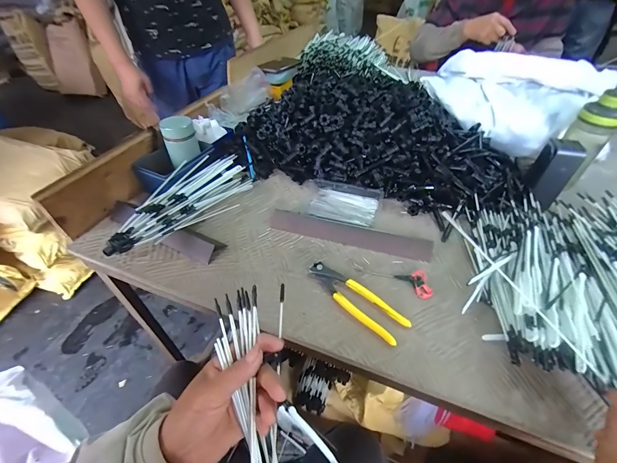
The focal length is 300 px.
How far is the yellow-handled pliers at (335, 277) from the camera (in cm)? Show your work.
Edges: (321, 262), (406, 327)
Actual span across the line of sight ≈ 15.6 cm
Span in the image = √((406 - 321)² + (327 - 262)²) = 107 px
Depth = focal length × actual span / span in the image = 300 × 15.6 / 107 = 43.7 cm
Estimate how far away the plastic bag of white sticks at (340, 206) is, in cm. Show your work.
Edges: (311, 201), (375, 214)
Actual span across the line of sight ≈ 12.8 cm
Span in the image = √((375 - 311)² + (214 - 201)²) = 65 px
Depth = focal length × actual span / span in the image = 300 × 12.8 / 65 = 59.1 cm
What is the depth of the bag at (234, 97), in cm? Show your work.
Edges: (212, 119), (262, 72)
Actual span across the line of sight ≈ 18.5 cm
Span in the image = √((262 - 212)² + (119 - 72)²) = 69 px
Depth = focal length × actual span / span in the image = 300 × 18.5 / 69 = 80.4 cm
